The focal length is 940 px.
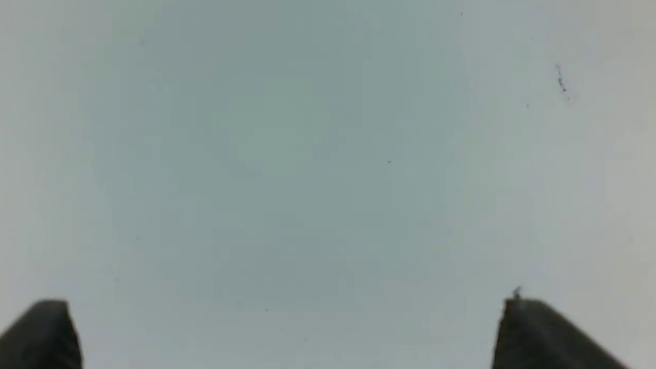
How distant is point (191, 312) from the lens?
0.282m

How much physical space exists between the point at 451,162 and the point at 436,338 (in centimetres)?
7.1

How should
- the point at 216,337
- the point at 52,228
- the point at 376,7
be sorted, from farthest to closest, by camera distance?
1. the point at 376,7
2. the point at 52,228
3. the point at 216,337

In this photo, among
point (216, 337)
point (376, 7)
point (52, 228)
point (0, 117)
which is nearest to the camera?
point (216, 337)

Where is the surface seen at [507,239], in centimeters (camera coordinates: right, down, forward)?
(5.5, 1.7, 29.7)

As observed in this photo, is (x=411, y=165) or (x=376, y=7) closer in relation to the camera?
(x=411, y=165)

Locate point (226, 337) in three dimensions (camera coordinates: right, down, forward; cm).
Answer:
(-2.9, 4.4, 27.5)

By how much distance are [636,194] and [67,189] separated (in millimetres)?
187

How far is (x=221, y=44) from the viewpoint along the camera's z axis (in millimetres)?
373

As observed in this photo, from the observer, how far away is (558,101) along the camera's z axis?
13.43 inches

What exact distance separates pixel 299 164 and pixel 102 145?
7.2 cm

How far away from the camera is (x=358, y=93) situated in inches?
13.70

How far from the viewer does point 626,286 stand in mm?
284

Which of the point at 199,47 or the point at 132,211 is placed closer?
the point at 132,211

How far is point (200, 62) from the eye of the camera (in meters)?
0.365

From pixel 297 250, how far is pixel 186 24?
0.131 m

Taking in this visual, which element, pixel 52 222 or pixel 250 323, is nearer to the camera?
pixel 250 323

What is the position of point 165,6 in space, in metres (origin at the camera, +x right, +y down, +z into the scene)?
(-0.069, -0.075, 0.393)

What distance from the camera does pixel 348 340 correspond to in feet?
0.897

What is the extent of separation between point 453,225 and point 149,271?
97 mm

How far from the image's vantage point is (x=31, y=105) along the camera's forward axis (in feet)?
1.150

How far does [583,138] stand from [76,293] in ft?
0.574

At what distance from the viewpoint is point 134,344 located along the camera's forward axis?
27.4 centimetres
